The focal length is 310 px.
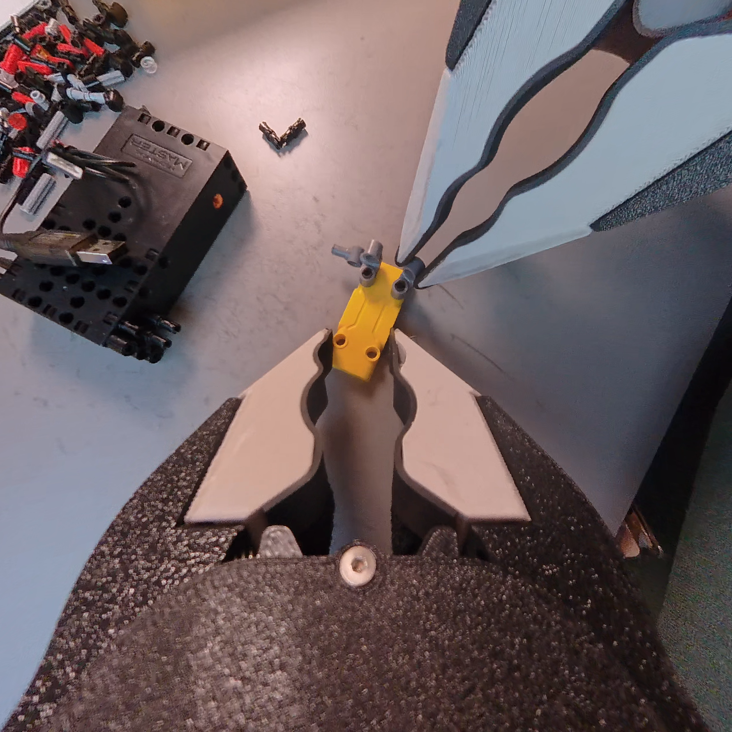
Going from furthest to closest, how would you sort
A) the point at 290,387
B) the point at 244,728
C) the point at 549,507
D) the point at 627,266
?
the point at 627,266 → the point at 290,387 → the point at 549,507 → the point at 244,728

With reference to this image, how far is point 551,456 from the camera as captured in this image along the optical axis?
144 mm

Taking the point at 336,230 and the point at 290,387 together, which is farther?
the point at 336,230

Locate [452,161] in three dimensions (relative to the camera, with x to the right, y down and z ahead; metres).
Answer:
(0.028, -0.066, 0.102)

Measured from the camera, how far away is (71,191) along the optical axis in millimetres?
143

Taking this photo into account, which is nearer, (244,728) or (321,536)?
(244,728)

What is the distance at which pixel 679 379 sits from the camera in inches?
5.85

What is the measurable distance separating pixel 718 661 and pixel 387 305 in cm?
16.0

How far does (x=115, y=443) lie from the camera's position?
148 mm

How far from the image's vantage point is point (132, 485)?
0.473 feet

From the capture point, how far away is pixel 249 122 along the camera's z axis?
7.02 inches

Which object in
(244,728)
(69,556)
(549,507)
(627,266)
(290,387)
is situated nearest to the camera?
(244,728)

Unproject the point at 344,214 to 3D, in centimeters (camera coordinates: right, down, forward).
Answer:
(-1.1, -8.1, 16.8)

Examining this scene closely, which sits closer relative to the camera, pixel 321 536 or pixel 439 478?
pixel 439 478

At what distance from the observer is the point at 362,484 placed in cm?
14.3

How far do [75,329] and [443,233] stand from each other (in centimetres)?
17.5

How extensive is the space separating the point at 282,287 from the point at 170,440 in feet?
0.297

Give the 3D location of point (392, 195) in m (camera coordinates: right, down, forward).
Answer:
(0.015, -0.092, 0.169)

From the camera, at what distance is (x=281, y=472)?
7.2 cm

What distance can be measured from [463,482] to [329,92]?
0.219 meters

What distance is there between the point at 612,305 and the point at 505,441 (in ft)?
0.409

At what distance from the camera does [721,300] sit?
0.155m
